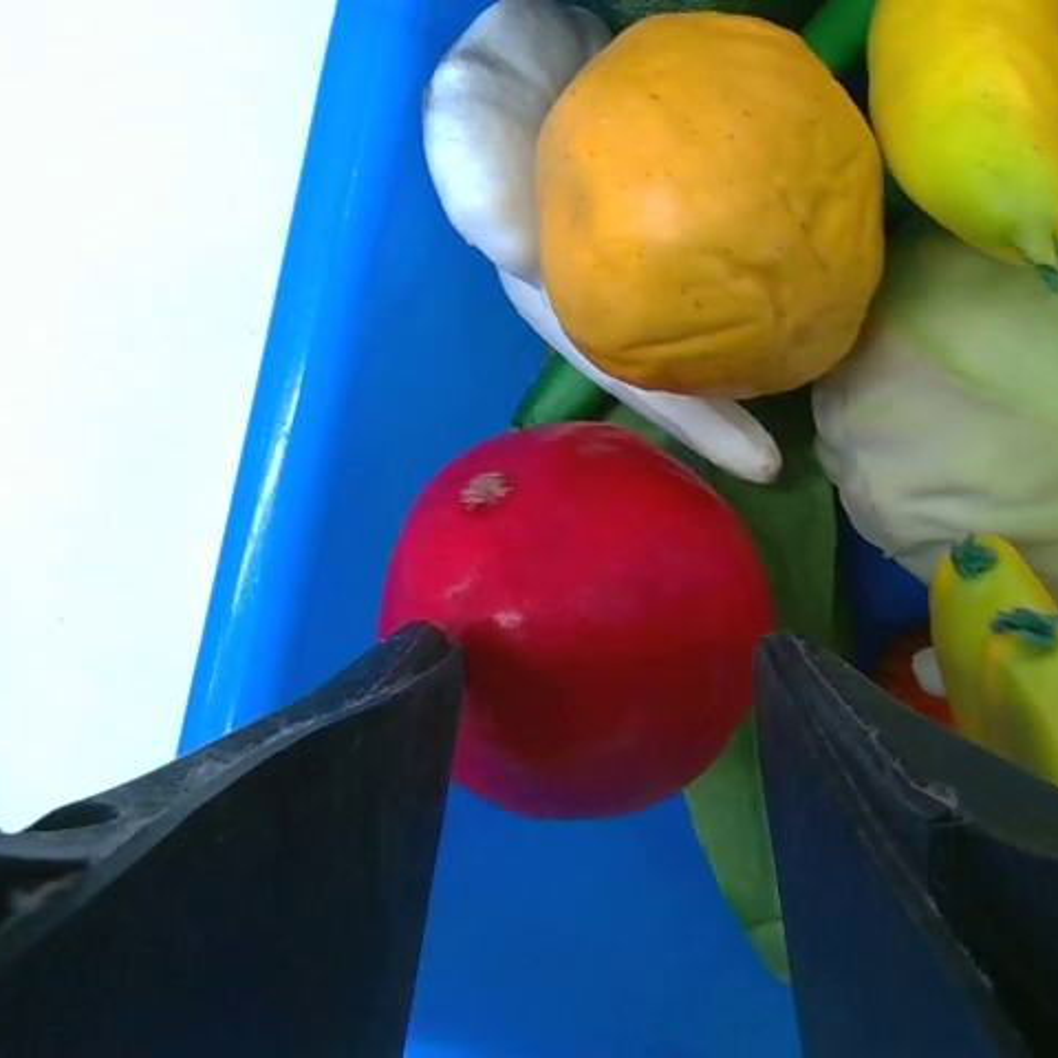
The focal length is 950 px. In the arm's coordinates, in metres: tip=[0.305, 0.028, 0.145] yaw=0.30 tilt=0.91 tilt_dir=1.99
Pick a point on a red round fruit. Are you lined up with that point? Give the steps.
Red round fruit: at (578, 563)
Spot straight below the gripper: (605, 641)
Gap right in the image ≈ -0.003 m
Gap up in the image ≈ 0.013 m
Image right, in the arm's axes = (cos(yaw), sin(yaw)) = (cos(0.30), sin(0.30)) = (0.955, 0.296)
Image up, in the arm's axes = (-sin(yaw), cos(yaw)) = (-0.296, 0.955)
Move = gap right × image right + gap up × image up = -0.003 × (0.955, 0.296) + 0.013 × (-0.296, 0.955) = (-0.007, 0.012) m
Target = tip + move = (0.305, 0.028) + (-0.007, 0.012) = (0.298, 0.040) m
Distance to move = √((-0.007)² + 0.012²) = 0.014 m
Lined up (within 0.02 m)? 0.014 < 0.02, so yes
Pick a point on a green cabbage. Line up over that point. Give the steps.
Green cabbage: at (1034, 413)
Spot straight below the gripper: (605, 641)
Gap right in the image ≈ 0.070 m
Gap up in the image ≈ 0.038 m
Image right, in the arm's axes = (cos(yaw), sin(yaw)) = (cos(0.30), sin(0.30)) = (0.955, 0.296)
Image up, in the arm's axes = (-sin(yaw), cos(yaw)) = (-0.296, 0.955)
Move = gap right × image right + gap up × image up = 0.070 × (0.955, 0.296) + 0.038 × (-0.296, 0.955) = (0.056, 0.057) m
Target = tip + move = (0.305, 0.028) + (0.056, 0.057) = (0.361, 0.085) m
Distance to move = √(0.056² + 0.057²) = 0.080 m
Lined up to begin with (within 0.02 m)? 0.080 ≥ 0.02, so no
